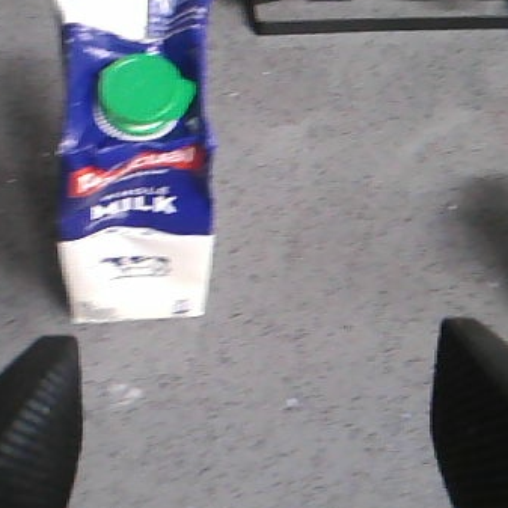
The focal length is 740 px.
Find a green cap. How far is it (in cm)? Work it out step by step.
Pixel: (143, 89)
Edges: (111, 123), (171, 64)
Span in pixels = √((171 - 111)² + (123 - 64)²) = 84 px
Physical span ≈ 3.3 cm
Distance = focal length · physical span / span in pixels = 740 · 3.3 / 84 = 29.1 cm
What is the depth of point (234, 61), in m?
0.558
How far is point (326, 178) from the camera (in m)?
0.515
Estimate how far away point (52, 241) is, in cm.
45.9
